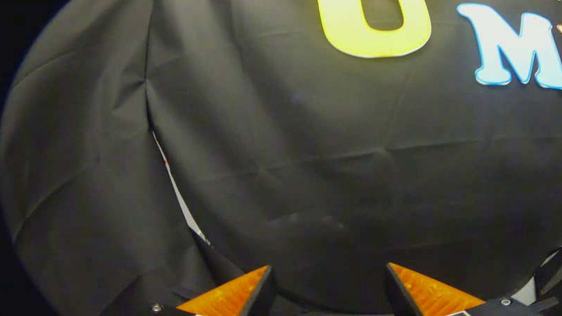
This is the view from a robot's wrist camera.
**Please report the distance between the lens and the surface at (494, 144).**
414 millimeters

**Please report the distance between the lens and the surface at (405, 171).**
527 millimeters

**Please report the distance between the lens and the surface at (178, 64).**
513 millimeters

